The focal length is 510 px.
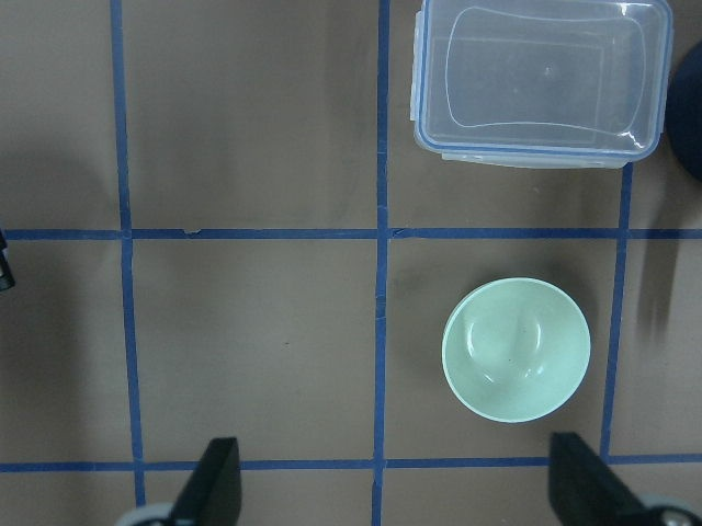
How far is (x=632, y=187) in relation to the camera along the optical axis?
0.495 meters

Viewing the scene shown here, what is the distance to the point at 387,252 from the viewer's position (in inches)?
19.52

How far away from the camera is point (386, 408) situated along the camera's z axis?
51.8 centimetres

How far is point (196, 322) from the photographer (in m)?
0.499

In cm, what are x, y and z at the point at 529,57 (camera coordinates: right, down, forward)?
(13.6, -16.1, 40.2)

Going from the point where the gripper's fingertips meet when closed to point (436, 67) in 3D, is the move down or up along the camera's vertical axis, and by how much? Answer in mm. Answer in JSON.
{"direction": "up", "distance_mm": 211}

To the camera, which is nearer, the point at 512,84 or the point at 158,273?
the point at 512,84

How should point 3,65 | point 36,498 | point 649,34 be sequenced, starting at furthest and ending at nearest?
point 36,498 → point 3,65 → point 649,34

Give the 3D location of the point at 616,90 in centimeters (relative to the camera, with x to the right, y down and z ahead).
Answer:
(20.9, -13.7, 40.8)

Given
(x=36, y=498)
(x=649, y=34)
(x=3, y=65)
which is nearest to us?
(x=649, y=34)

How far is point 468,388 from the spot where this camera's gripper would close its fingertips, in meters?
0.336

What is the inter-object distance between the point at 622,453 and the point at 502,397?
0.542 feet

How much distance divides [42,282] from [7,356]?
8.5cm

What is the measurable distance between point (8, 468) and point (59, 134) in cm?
34.3

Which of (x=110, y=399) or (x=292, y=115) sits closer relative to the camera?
(x=292, y=115)

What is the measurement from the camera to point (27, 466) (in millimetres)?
514

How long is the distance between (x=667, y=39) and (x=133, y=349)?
546 millimetres

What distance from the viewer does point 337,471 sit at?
52.6 cm

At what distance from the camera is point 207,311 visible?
49.8 centimetres

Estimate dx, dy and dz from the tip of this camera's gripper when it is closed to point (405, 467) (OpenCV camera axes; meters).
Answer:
(0.039, 0.157, 0.368)

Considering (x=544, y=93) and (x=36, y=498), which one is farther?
(x=36, y=498)

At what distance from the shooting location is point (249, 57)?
46.6 centimetres

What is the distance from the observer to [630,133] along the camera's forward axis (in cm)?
41.2

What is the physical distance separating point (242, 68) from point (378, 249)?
21.1 cm

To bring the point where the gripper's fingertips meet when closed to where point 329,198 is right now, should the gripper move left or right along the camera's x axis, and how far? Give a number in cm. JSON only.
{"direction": "left", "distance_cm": 3.8}

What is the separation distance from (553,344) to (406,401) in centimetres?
15.5

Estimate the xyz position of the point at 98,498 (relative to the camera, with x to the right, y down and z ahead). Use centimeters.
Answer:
(-26.9, 24.7, 52.2)
